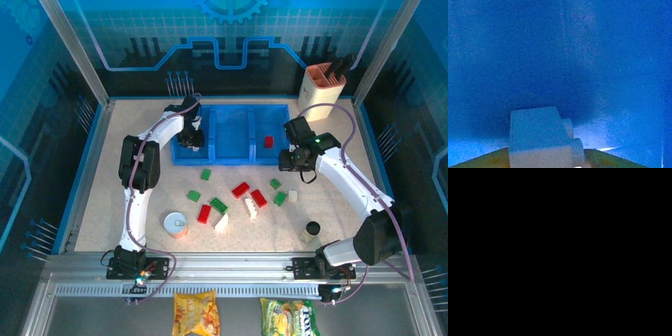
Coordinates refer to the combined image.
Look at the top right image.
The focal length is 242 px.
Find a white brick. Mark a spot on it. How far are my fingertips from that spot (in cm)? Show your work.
Where the fingertips would meet: at (549, 161), depth ≈ 9.3 cm
White brick: at (537, 162), depth ≈ 7.1 cm
Ahead = object depth - fingertip depth = 7.1 - 9.3 = -2.2 cm
Right of the fingertips ≈ -0.4 cm
Down from the fingertips ≈ -0.8 cm
Distance = √(ahead² + right² + down²) = √((-2.2)² + (-0.4)² + (-0.8)²) = 2.4 cm
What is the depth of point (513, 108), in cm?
10.1
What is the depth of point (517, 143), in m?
0.075
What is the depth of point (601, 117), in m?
0.106
